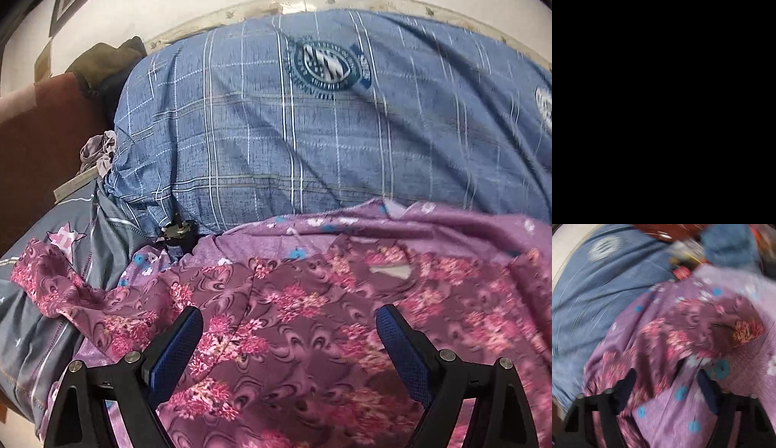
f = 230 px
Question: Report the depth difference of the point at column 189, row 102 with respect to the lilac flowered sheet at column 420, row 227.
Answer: Estimated 0.076 m.

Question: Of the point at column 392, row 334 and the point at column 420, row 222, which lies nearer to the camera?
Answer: The point at column 392, row 334 is nearer the lens.

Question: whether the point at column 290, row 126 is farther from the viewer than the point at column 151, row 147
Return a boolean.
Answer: false

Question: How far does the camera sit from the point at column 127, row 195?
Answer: I'd estimate 0.424 m.

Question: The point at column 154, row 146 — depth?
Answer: Close to 0.378 m.

